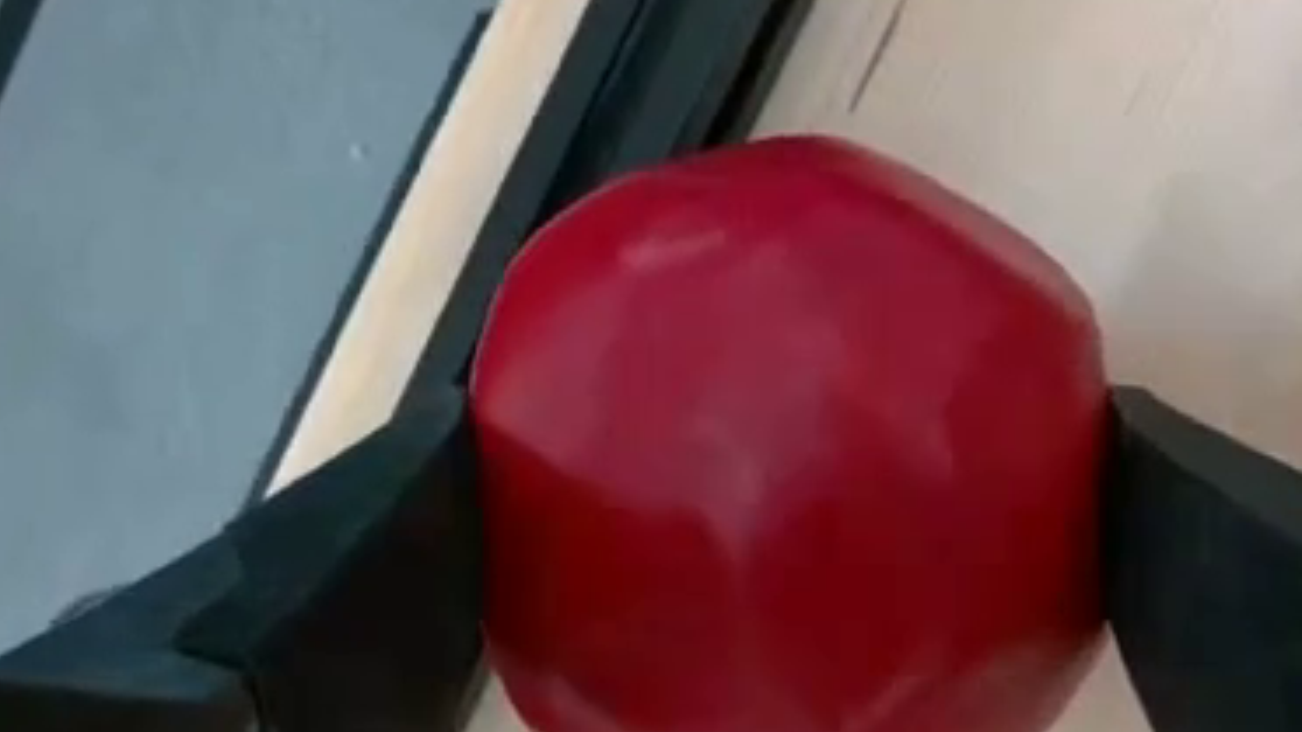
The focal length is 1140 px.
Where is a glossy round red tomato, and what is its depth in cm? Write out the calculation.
Position in the image: (792, 394)
Edge pixels: (484, 497), (1097, 497)
Apparent size = 1097 − 484 = 613 px
True size ≈ 5.1 cm
Distance = focal length × true size ÷ apparent size = 1140 × 5.1 ÷ 613 = 9.5 cm
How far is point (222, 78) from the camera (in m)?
1.30
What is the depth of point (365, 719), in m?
0.07
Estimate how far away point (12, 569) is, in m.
1.32
